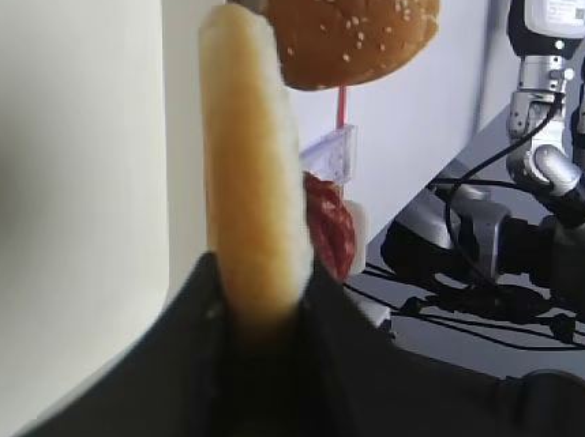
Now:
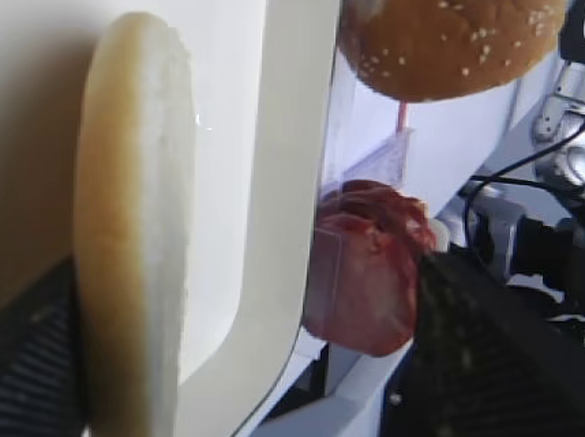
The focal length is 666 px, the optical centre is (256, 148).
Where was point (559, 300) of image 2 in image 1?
[546, 296]
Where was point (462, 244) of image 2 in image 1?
[446, 245]
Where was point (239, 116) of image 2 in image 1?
[143, 111]
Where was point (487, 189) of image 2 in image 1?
[470, 192]
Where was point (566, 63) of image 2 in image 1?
[521, 58]
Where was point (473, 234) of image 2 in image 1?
[457, 235]
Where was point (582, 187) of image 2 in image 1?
[550, 184]
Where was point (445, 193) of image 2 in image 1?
[405, 192]
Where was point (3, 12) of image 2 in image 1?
out of view
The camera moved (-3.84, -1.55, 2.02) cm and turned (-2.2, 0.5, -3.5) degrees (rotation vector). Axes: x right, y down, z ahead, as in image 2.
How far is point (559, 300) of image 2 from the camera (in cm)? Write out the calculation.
Match in image 1: (546, 296)
Lens distortion: small
Without the rotation = (546, 296) rotated by (2.2, -0.5, 3.5) degrees = (528, 286)
Parallax in x = 528 - 559 = -31 px
Pixels from centre = 528 - 256 = 272 px
Depth = (focal length × move right - pixels from centre × move ahead) / parallax = (666 × (-3.84) - 272 × 2.02) / (-31) = (-2557.44 - 549.44) / (-31) = -3106.88 / (-31) = 100.2 cm
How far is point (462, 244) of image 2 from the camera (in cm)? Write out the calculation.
Match in image 1: (446, 245)
Lens distortion: small
Without the rotation = (446, 245) rotated by (2.2, -0.5, 3.5) degrees = (433, 230)
Parallax in x = 433 - 462 = -29 px
Pixels from centre = 433 - 256 = 177 px
Depth = (focal length × move right - pixels from centre × move ahead) / parallax = (666 × (-3.84) - 177 × 2.02) / (-29) = (-2557.44 - 357.54) / (-29) = -2914.98 / (-29) = 100.5 cm
